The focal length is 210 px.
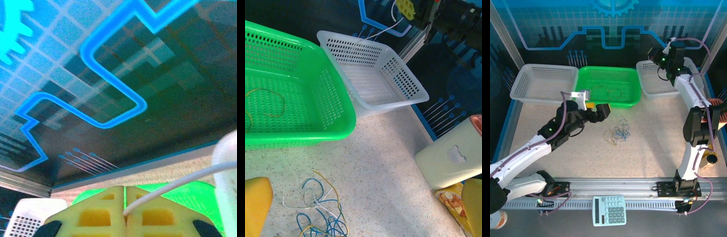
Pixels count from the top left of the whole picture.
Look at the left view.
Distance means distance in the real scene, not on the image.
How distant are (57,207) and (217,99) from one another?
506mm

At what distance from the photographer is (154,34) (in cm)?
24.7

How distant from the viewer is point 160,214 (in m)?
0.071

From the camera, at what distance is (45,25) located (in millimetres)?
258

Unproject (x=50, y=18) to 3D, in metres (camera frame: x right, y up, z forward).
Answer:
(-0.080, 0.118, 0.248)

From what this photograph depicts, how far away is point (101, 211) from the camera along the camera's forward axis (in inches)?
2.81

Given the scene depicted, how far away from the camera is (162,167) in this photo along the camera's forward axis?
465mm

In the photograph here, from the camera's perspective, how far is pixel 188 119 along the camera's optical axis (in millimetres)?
366

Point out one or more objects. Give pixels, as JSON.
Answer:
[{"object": "whitish cable", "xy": [187, 177]}]

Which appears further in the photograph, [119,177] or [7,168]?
[7,168]

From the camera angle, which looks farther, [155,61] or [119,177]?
[119,177]

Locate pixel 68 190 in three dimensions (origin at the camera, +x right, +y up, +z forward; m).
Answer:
(-0.178, -0.254, 0.749)

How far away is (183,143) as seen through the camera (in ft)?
1.431

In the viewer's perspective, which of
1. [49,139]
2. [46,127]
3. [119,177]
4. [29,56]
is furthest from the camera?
[119,177]

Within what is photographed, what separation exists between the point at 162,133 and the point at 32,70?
0.257m

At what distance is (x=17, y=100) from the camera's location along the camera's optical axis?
15.43 inches

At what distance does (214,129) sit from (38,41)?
323mm

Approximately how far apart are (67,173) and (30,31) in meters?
0.508
